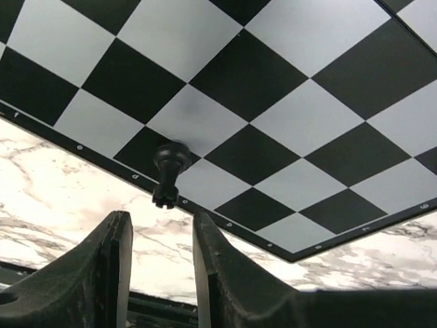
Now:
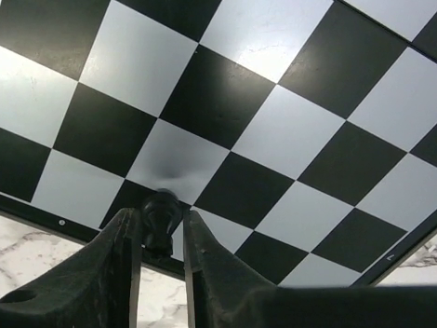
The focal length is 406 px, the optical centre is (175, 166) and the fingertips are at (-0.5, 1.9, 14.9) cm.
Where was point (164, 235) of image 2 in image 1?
[172, 188]
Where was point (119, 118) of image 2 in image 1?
[150, 76]
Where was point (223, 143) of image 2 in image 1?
[244, 115]
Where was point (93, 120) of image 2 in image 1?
[124, 72]
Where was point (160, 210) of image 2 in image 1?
[171, 160]
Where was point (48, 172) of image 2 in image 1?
[73, 106]
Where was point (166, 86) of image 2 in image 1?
[202, 58]
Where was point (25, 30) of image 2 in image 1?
out of view
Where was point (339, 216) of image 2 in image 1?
[332, 192]
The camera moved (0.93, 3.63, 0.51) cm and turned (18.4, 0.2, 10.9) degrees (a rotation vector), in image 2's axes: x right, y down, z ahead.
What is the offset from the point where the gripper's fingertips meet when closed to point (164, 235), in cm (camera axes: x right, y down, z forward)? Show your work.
Same point in image 1: (172, 188)
Lens distortion: small
With the camera's turn undone = (172, 188) rotated by (-18.4, -0.2, -10.9) degrees = (188, 325)
Parallax in y = 325 - 235 = 90 px
Pixels from centre = 325 - 166 = 159 px
Depth = (focal length * move down - pixels from centre * move ahead) / parallax = (406 * 3.63 - 159 * 0.51) / 90 = (1473.78 - 81.09) / 90 = 1392.69 / 90 = 15.5 cm
Right of the camera = (x - centre x) * depth / focal length = (164 - 175) * 15.5 / 406 = -0.4 cm
Down from the camera = (y - centre y) * depth / focal length = (235 - 166) * 15.5 / 406 = 2.6 cm
From the fingertips = (right, down, depth) - fingertips = (-0.4, 2.6, 15.5) - (-0.5, 1.9, 14.9) = (0.1, 0.7, 0.6) cm
Would closing now pinch that exact spot? yes
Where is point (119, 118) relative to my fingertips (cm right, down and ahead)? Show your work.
Same point in image 1: (150, 76)
Lens distortion: small
With the camera's turn undone = (150, 76) rotated by (-18.4, -0.2, -10.9) degrees = (145, 214)
Parallax in y = 214 - 118 = 96 px
Pixels from centre = 214 - 166 = 48 px
Depth = (focal length * move down - pixels from centre * move ahead) / parallax = (406 * 3.63 - 48 * 0.51) / 96 = (1473.78 - 24.48) / 96 = 1449.3 / 96 = 15.1 cm
Right of the camera = (x - centre x) * depth / focal length = (119 - 175) * 15.1 / 406 = -2.1 cm
Down from the camera = (y - centre y) * depth / focal length = (118 - 166) * 15.1 / 406 = -1.8 cm
From the fingertips = (right, down, depth) - fingertips = (-2.1, -1.8, 15.1) - (-0.5, 1.9, 14.9) = (-1.6, -3.7, 0.2) cm
Would closing now pinch that exact spot? no
